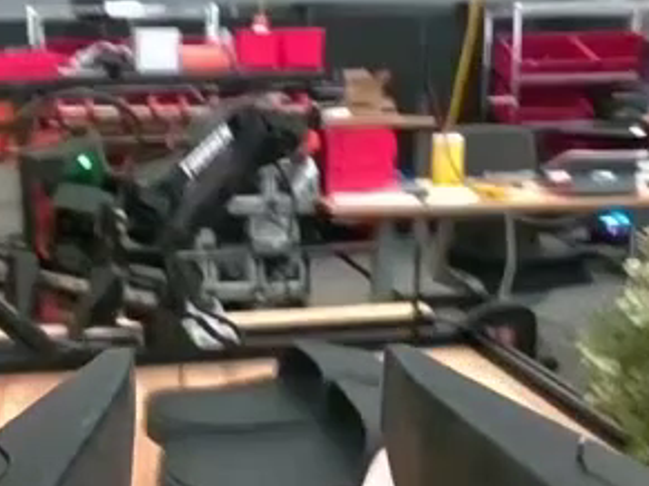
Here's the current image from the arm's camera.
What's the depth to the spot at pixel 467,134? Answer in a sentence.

Its depth is about 2.97 metres.

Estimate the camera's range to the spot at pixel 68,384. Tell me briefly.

Roughly 0.09 metres.

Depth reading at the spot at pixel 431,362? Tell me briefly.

Close to 0.10 metres.

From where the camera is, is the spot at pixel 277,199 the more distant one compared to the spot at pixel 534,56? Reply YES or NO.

NO

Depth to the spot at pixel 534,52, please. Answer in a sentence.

It's about 4.86 metres away.

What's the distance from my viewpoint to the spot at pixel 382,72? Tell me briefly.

Roughly 4.91 metres from the viewpoint.

